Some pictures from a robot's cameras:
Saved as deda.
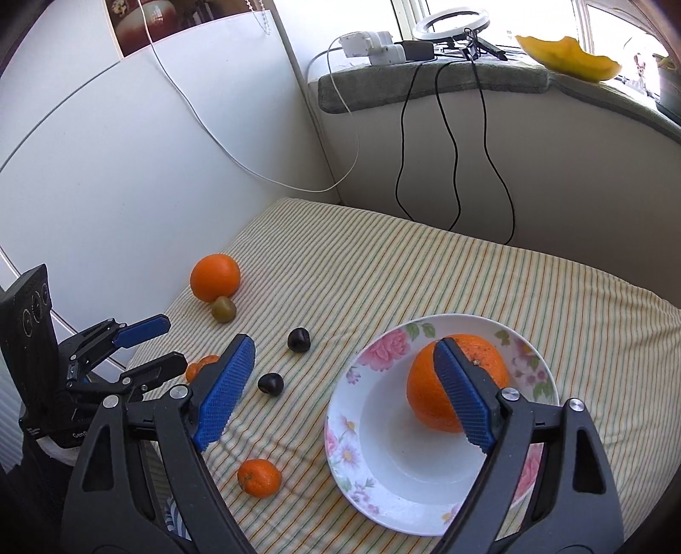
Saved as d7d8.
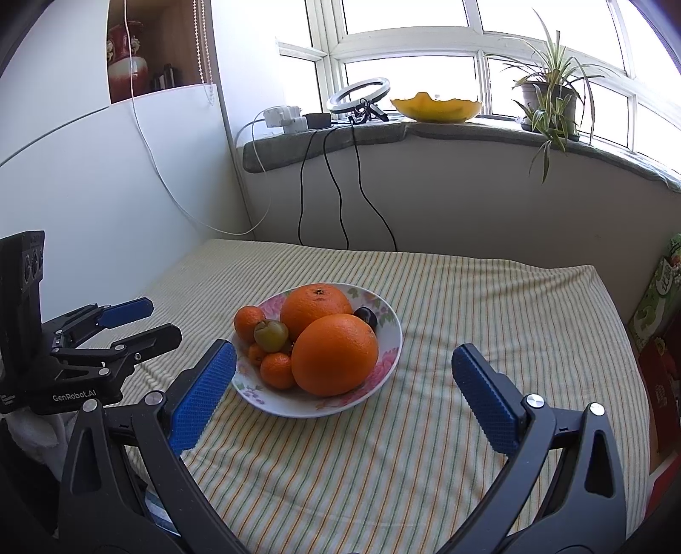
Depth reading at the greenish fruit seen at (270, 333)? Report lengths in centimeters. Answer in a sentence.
In this image, the depth of the greenish fruit seen at (270, 333) is roughly 22.7 cm.
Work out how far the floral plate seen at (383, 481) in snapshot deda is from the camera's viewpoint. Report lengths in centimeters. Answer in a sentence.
Measured from the camera, the floral plate seen at (383, 481) in snapshot deda is 14.0 cm away.
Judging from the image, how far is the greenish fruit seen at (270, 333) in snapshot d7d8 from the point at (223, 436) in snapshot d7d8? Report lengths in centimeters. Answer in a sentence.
In the real scene, the greenish fruit seen at (270, 333) in snapshot d7d8 and the point at (223, 436) in snapshot d7d8 are separated by 11.5 cm, point to point.
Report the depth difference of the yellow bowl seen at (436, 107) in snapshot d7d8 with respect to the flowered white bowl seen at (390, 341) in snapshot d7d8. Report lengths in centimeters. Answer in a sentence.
The depth gap between the flowered white bowl seen at (390, 341) in snapshot d7d8 and the farther yellow bowl seen at (436, 107) in snapshot d7d8 is 15.0 cm.
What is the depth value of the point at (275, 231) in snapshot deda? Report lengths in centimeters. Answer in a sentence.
The point at (275, 231) in snapshot deda appears at a camera distance of 41.9 cm.
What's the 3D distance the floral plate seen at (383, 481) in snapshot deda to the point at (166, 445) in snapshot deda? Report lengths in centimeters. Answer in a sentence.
Measured point to point, the floral plate seen at (383, 481) in snapshot deda and the point at (166, 445) in snapshot deda are 16.1 cm apart.
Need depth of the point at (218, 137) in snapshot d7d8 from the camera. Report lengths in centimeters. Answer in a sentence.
The point at (218, 137) in snapshot d7d8 lies at roughly 57.1 cm from the camera.
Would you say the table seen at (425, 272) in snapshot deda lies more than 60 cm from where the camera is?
no
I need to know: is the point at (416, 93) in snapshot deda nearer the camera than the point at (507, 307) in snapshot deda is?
no
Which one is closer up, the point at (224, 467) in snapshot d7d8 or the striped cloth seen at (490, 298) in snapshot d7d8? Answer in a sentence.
Of the point at (224, 467) in snapshot d7d8 and the striped cloth seen at (490, 298) in snapshot d7d8, the camera is closer to the point at (224, 467) in snapshot d7d8.
